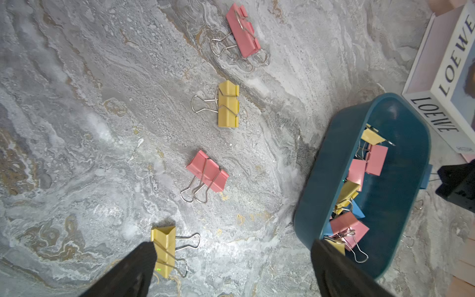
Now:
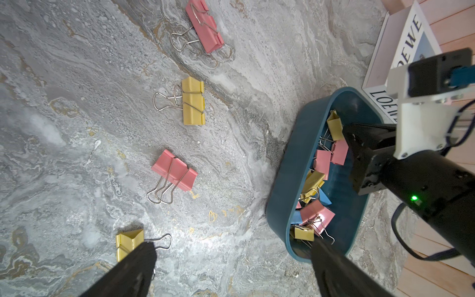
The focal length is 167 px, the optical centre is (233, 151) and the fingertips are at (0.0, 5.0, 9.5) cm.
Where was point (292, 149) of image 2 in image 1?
[325, 156]
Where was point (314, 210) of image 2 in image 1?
[346, 223]
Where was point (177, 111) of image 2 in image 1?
[213, 114]
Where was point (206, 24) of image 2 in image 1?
[246, 30]
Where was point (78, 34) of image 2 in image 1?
[131, 41]
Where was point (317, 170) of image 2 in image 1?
[350, 180]
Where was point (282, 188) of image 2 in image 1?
[313, 197]
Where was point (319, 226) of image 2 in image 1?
[350, 240]
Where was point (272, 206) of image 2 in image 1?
[301, 214]
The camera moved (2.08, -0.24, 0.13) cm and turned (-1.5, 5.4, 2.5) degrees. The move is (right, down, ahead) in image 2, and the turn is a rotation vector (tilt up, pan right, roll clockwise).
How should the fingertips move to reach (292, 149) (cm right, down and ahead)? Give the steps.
In image 1: (325, 156)
Lens distortion: small
Without the rotation = (325, 156) rotated by (1.5, -5.4, -2.5) degrees = (305, 148)
Disparity in x = 305 - 292 = 13 px
Pixels from centre = 305 - 233 = 72 px
Depth = (focal length * move right - pixels from centre * move ahead) / disparity = (167 * 2.08 - 72 * 0.13) / 13 = (347.36 - 9.36) / 13 = 338 / 13 = 26.0 cm
Right of the camera = (x - centre x) * depth / focal length = (292 - 233) * 26.0 / 167 = 9.2 cm
Down from the camera = (y - centre y) * depth / focal length = (149 - 151) * 26.0 / 167 = -0.3 cm
From the fingertips = (right, down, depth) - fingertips = (9.2, -0.3, 26.0) - (0.0, 5.0, 9.5) = (9.2, -5.3, 16.5) cm
Between the fingers? no
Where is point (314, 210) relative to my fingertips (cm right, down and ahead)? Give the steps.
In image 1: (346, 223)
Lens distortion: small
Without the rotation = (346, 223) rotated by (1.5, -5.4, -2.5) degrees = (326, 210)
Disparity in x = 326 - 314 = 12 px
Pixels from centre = 326 - 233 = 93 px
Depth = (focal length * move right - pixels from centre * move ahead) / disparity = (167 * 2.08 - 93 * 0.13) / 12 = (347.36 - 12.09) / 12 = 335.27 / 12 = 27.9 cm
Right of the camera ~ 13.7 cm
Down from the camera ~ 9.2 cm
From the fingertips = (right, down, depth) - fingertips = (13.7, 9.2, 27.9) - (0.0, 5.0, 9.5) = (13.7, 4.2, 18.4) cm
Between the fingers? no
